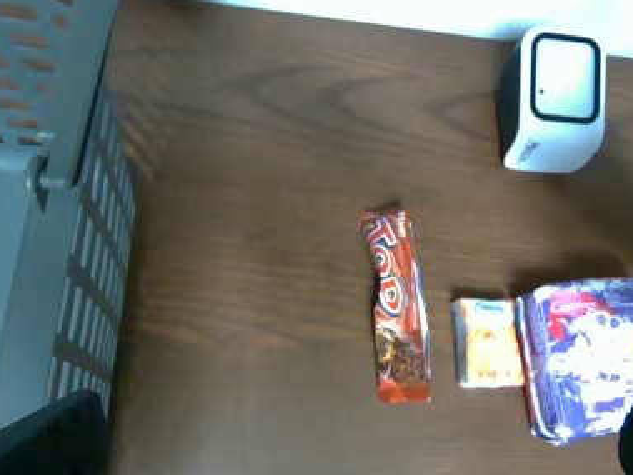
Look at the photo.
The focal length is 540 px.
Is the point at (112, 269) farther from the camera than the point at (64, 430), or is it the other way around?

the point at (112, 269)

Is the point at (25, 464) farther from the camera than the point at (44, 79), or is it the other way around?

the point at (44, 79)

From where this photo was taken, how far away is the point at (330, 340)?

around 47.0 cm

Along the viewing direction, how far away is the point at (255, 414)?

around 44.5 cm

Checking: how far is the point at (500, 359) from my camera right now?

around 44.8 cm

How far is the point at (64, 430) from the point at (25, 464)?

around 1.0 cm

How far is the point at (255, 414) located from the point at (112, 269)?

around 16.3 cm

